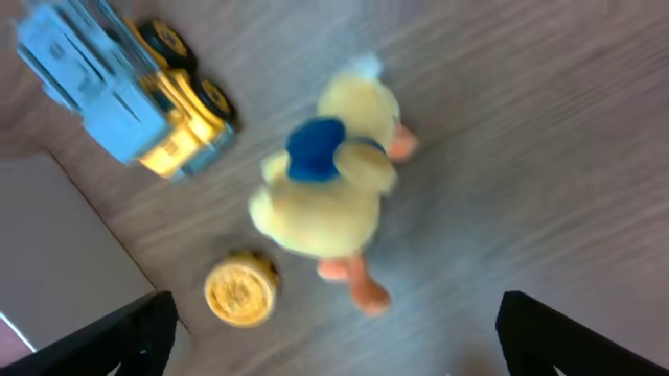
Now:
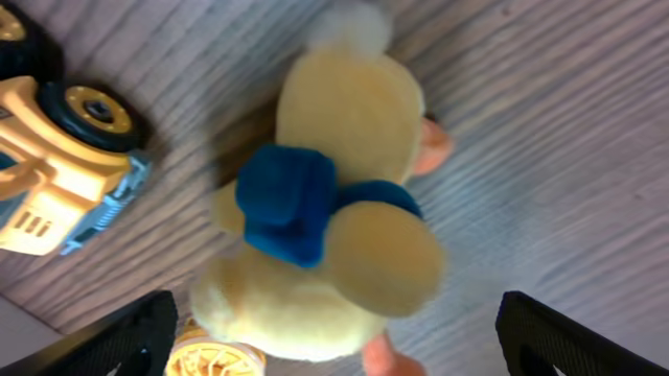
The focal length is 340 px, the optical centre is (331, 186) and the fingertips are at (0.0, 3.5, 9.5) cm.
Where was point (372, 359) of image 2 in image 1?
[352, 274]
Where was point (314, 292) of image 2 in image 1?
[322, 204]
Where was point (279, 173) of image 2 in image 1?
[312, 130]
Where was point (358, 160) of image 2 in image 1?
[357, 125]
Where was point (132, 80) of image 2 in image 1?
[231, 84]
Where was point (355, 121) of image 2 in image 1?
[358, 107]
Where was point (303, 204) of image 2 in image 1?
[323, 143]
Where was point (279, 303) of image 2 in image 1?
[302, 205]
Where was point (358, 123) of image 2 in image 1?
[357, 110]
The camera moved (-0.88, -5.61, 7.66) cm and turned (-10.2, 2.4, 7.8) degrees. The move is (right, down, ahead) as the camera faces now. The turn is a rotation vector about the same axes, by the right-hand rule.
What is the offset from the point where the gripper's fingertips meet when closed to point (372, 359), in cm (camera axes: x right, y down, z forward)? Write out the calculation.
Same point in image 1: (352, 274)
Lens distortion: small
With the camera's turn undone = (352, 274) rotated by (10.2, -2.4, -7.8) degrees = (345, 209)
Disparity in y = 209 - 359 = -150 px
Pixels from centre = 209 - 186 = 23 px
Depth = (focal length * move down - pixels from centre * move ahead) / disparity = (340 * (-5.61) - 23 * 7.66) / (-150) = (-1907.4 - 176.18) / (-150) = -2083.58 / (-150) = 13.9 cm
Right of the camera = (x - centre x) * depth / focal length = (372 - 331) * 13.9 / 340 = 1.7 cm
Down from the camera = (y - centre y) * depth / focal length = (359 - 186) * 13.9 / 340 = 7.1 cm
From the fingertips = (right, down, depth) - fingertips = (1.7, 7.1, 13.9) - (0.0, 3.5, 9.5) = (1.7, 3.6, 4.4) cm
Would closing now pinch that exact spot? no
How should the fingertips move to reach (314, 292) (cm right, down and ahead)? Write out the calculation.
Same point in image 1: (322, 204)
Lens distortion: small
With the camera's turn undone = (322, 204) rotated by (10.2, -2.4, -7.8) degrees = (306, 145)
Disparity in y = 145 - 292 = -147 px
Pixels from centre = 145 - 186 = -41 px
Depth = (focal length * move down - pixels from centre * move ahead) / disparity = (340 * (-5.61) - (-41) * 7.66) / (-147) = (-1907.4 - (-314.06)) / (-147) = -1593.34 / (-147) = 10.8 cm
Right of the camera = (x - centre x) * depth / focal length = (314 - 331) * 10.8 / 340 = -0.5 cm
Down from the camera = (y - centre y) * depth / focal length = (292 - 186) * 10.8 / 340 = 3.4 cm
From the fingertips = (right, down, depth) - fingertips = (-0.5, 3.4, 10.8) - (0.0, 3.5, 9.5) = (-0.5, -0.1, 1.3) cm
Would closing now pinch that exact spot? maybe
